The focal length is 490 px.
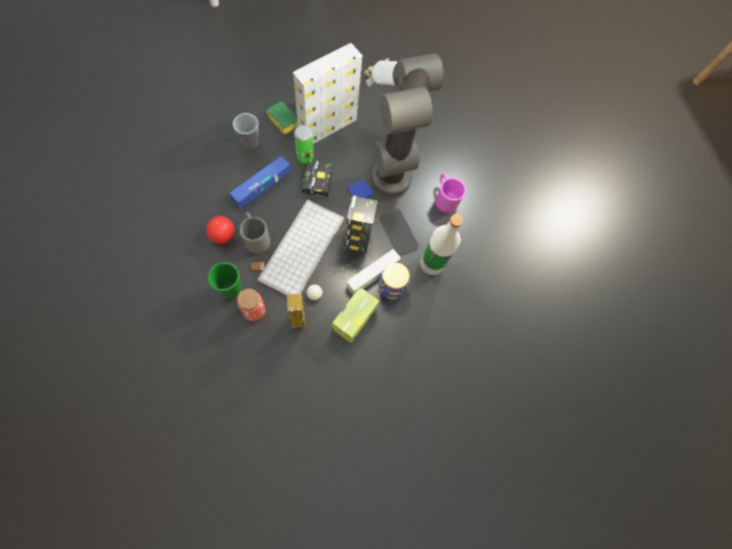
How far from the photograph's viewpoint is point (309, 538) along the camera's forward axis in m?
1.217

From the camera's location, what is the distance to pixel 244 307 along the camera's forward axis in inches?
50.58

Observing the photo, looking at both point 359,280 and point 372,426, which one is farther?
point 359,280

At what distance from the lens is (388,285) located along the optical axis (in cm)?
135.6

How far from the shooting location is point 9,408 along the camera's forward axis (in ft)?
4.153

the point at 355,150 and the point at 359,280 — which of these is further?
the point at 355,150

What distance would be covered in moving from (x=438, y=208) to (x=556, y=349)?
21.98 inches

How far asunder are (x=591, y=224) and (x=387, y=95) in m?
0.823

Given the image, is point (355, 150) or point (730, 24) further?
point (730, 24)

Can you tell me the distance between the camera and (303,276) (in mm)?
1432

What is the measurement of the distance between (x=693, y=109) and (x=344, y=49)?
1324 mm

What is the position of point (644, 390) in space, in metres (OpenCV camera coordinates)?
(0.809, 0.337, 1.411)

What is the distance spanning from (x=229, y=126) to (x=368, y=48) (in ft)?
1.934

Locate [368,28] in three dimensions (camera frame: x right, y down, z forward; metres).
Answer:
(0.011, -0.912, 1.796)

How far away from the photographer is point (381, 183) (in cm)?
153.7

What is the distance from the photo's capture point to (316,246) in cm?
146.7

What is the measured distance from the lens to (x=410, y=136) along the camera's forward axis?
131.9 cm
